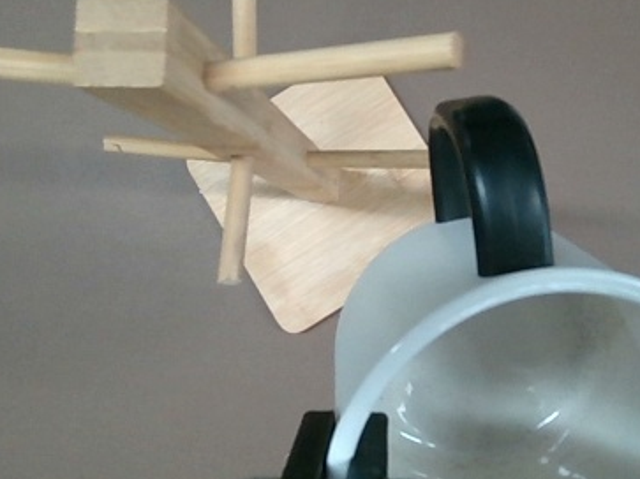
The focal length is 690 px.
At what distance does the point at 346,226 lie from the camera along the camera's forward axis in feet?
1.646

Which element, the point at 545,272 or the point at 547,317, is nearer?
the point at 545,272

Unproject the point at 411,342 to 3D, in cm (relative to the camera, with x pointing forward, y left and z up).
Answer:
(13.1, -1.8, -2.0)

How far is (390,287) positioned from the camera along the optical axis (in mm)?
170

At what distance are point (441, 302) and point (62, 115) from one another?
0.488 m

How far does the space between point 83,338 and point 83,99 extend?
0.611 ft

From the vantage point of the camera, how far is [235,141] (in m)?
0.266

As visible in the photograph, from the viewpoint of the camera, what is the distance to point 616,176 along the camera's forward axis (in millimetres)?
478

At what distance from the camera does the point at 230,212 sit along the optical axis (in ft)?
0.953

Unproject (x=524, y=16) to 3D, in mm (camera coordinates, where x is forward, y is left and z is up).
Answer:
(494, -153, 167)

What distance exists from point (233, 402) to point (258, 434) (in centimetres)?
3.0

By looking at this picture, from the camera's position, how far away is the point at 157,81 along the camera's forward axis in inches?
7.18

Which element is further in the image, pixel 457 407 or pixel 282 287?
pixel 282 287

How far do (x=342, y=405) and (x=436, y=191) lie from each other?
74mm

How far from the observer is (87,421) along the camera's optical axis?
1.765 feet

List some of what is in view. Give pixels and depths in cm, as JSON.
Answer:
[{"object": "rack", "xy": [212, 111], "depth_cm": 22.0}, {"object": "cup", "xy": [556, 441], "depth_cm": 20.2}]

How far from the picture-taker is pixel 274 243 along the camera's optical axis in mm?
510

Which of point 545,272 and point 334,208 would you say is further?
point 334,208
